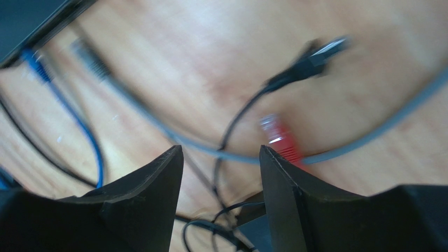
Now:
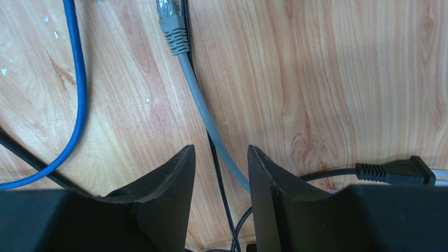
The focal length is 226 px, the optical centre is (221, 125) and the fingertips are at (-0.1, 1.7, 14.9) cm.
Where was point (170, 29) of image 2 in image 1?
[89, 64]
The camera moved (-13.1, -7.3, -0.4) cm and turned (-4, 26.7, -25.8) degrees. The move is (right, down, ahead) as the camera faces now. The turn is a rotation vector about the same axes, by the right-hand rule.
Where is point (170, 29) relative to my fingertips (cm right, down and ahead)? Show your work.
Same point in image 1: (89, 64)
Lens distortion: small
With the camera's turn undone = (89, 64) rotated by (4, -26.7, 25.8) degrees = (-50, -102)
Disparity in x = -50 - 170 = -220 px
Pixels from centre = -50 - 221 = -271 px
Depth = (focal length × move right - pixels from centre × move ahead) / disparity = (226 × (-13.1) - (-271) × (-0.4)) / (-220) = (-2960.6 - 108.4) / (-220) = -3069 / (-220) = 13.9 cm
Right of the camera = (x - centre x) × depth / focal length = (170 - 221) × 13.9 / 226 = -3.1 cm
Down from the camera = (y - centre y) × depth / focal length = (29 - 125) × 13.9 / 226 = -5.9 cm
Offset = (right, down, depth) - fingertips = (-3.1, -5.9, 13.9) - (-0.1, 1.7, 14.9) = (-3.0, -7.6, -1.0) cm
Between the fingers? no
